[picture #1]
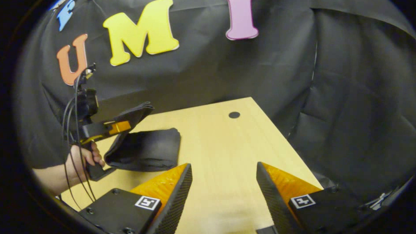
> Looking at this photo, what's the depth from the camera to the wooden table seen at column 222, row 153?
49 centimeters.
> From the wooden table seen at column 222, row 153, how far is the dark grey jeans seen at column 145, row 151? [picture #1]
29 centimeters.
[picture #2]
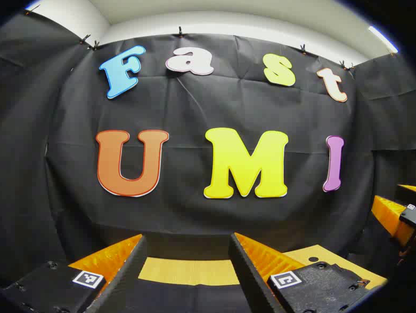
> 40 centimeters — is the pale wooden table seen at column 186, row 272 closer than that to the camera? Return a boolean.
False
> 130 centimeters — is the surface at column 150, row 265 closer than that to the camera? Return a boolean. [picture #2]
True
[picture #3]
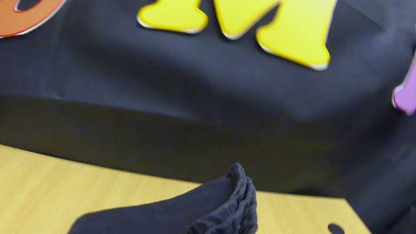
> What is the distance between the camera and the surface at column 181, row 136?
40 centimeters.
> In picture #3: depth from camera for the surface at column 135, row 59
34 centimeters.
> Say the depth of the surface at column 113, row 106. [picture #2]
62 centimeters.
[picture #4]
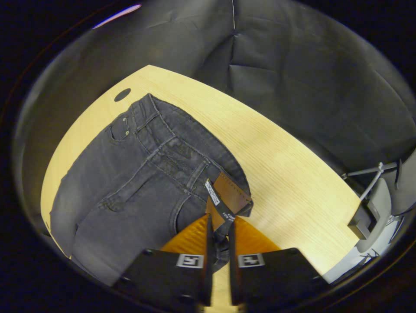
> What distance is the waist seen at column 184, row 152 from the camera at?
18 centimeters.
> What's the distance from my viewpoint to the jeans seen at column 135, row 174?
18 centimeters.
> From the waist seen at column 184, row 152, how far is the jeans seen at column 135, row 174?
8 centimeters.
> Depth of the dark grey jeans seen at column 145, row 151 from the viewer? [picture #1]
50 centimeters.
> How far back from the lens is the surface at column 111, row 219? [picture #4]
15 centimeters.
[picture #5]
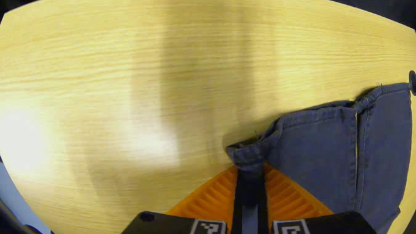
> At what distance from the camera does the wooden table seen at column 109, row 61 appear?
14 centimeters.
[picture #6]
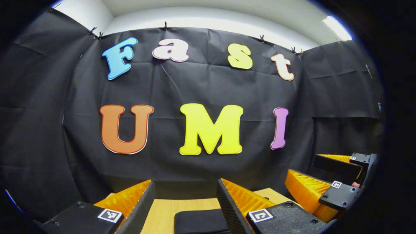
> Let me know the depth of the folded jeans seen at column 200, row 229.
33 centimeters.
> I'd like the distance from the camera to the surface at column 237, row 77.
66 centimeters.
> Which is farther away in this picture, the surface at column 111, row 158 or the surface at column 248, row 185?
The surface at column 248, row 185.
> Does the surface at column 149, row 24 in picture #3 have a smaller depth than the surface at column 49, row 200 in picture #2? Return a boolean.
True
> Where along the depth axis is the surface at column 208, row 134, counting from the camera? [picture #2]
63 centimeters.
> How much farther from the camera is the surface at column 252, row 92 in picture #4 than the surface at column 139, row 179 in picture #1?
29 centimeters.
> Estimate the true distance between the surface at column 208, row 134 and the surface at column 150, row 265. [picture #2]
63 centimeters.
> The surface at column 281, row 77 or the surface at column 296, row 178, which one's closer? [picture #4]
The surface at column 296, row 178.
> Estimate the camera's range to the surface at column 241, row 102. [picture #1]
74 centimeters.
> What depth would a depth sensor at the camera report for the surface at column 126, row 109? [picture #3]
37 centimeters.
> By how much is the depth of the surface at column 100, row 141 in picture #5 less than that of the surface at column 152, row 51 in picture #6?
44 centimeters.
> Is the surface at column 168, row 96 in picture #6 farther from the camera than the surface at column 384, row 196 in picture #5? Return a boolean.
True
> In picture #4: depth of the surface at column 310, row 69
38 centimeters.
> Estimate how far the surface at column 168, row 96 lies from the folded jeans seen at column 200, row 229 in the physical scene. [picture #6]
65 centimeters.
